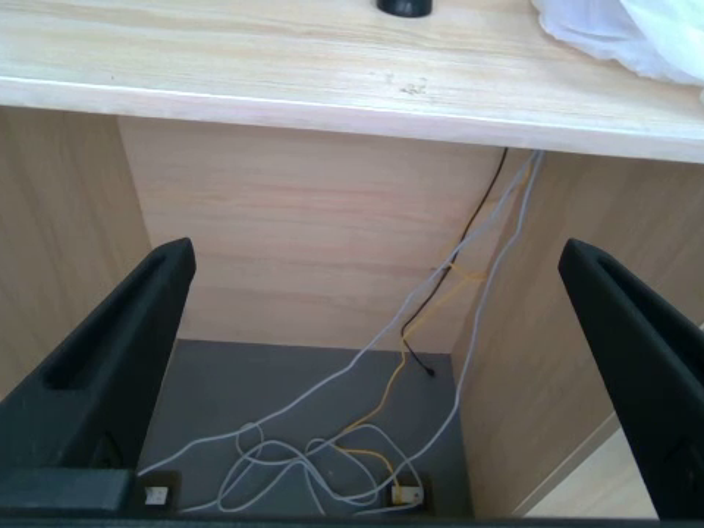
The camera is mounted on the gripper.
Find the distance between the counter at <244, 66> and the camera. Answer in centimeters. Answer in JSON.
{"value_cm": 31.4}
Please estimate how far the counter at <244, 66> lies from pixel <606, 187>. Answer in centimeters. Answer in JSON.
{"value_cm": 55.0}
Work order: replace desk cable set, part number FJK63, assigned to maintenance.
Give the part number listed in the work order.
FJK63
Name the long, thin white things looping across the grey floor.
Cables
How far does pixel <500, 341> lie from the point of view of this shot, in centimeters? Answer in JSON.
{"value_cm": 98.4}
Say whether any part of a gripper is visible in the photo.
Yes, two black gripper fingers are visible at the sides.
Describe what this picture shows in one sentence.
Two black gripper fingers reach toward a pale wooden desk or counter, with white, yellow and black cables hanging down and tangled on the grey floor beneath it.
